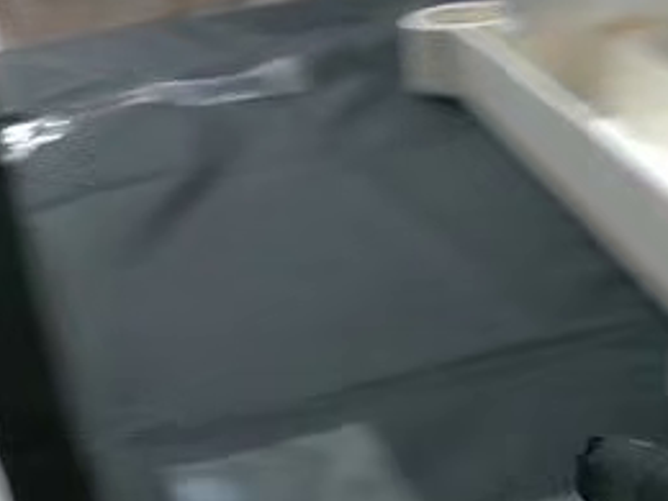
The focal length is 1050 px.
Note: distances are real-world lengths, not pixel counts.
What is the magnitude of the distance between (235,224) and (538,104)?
137 millimetres

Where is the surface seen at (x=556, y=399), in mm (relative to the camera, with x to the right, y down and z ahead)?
(62, 43, 308)

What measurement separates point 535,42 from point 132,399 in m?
0.280

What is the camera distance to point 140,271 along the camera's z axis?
1.332ft

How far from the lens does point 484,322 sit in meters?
0.354

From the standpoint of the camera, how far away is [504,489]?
270mm

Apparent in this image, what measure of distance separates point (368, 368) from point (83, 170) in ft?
0.782

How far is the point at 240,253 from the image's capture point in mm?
413

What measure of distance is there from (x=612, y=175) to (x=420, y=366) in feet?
0.386

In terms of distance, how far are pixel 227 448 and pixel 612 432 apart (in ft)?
0.340

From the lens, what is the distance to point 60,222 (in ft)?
1.515

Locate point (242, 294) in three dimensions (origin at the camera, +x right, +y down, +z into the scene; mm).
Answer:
(-33, 16, 384)

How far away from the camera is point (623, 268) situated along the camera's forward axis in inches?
15.02

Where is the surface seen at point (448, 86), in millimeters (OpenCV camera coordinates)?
(56, -82, 574)

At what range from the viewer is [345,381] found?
32.5cm

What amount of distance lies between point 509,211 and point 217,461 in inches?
7.28

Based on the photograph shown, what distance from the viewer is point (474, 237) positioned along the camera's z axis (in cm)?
41.2

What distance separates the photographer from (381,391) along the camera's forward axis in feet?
1.047
